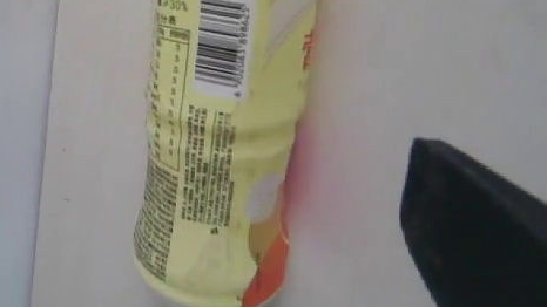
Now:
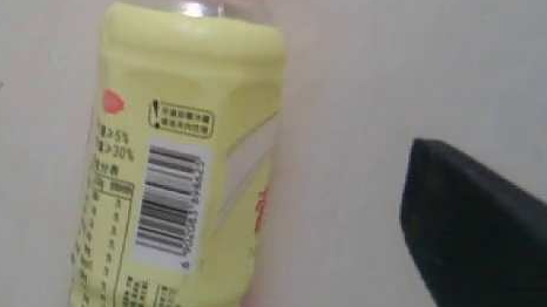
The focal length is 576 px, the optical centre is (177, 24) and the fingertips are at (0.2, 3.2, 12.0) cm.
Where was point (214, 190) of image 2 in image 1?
[259, 32]
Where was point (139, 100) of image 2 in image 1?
out of view
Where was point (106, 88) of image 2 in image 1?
out of view
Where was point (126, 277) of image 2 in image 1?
[188, 105]
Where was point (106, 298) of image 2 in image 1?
[173, 123]
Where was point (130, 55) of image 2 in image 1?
out of view
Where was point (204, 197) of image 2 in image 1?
[250, 38]
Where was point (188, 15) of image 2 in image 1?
out of view
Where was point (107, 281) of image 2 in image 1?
[173, 110]
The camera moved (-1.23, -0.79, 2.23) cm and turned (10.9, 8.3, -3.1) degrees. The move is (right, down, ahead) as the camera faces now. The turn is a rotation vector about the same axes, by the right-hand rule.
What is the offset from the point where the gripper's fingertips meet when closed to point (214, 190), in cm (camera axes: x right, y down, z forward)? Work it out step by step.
In image 1: (259, 32)
Lens distortion: small
Without the rotation = (259, 32) rotated by (-10.9, -8.3, 3.1) degrees = (172, 145)
Shift in y = 145 − 190 = -45 px
Pixels from centre = 145 − 24 = 121 px
Depth = (focal length × move down − pixels from centre × move ahead) / shift = (576 × (-0.79) − 121 × 2.23) / (-45) = (-455.04 − 269.83) / (-45) = -724.87 / (-45) = 16.1 cm
Right of the camera = (x − centre x) × depth / focal length = (214 − 177) × 16.1 / 576 = 1.0 cm
Down from the camera = (y − centre y) × depth / focal length = (190 − 24) × 16.1 / 576 = 4.6 cm
Offset = (right, down, depth) − fingertips = (1.0, 4.6, 16.1) − (0.2, 3.2, 12.0) = (0.8, 1.4, 4.1) cm
Would the fingertips close on that exact spot? no
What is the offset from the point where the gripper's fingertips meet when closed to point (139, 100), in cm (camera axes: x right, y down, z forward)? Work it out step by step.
In image 1: out of view, so can't triangulate
Depth ≈ 16.8 cm
Right of the camera = (x − centre x) × depth / focal length = (139 − 177) × 16.8 / 576 = -1.1 cm
Down from the camera = (y − centre y) × depth / focal length = (100 − 24) × 16.8 / 576 = 2.2 cm
Offset = (right, down, depth) − fingertips = (-1.1, 2.2, 16.8) − (0.2, 3.2, 12.0) = (-1.3, -1.0, 4.8) cm
Would the fingertips close on that exact spot? no
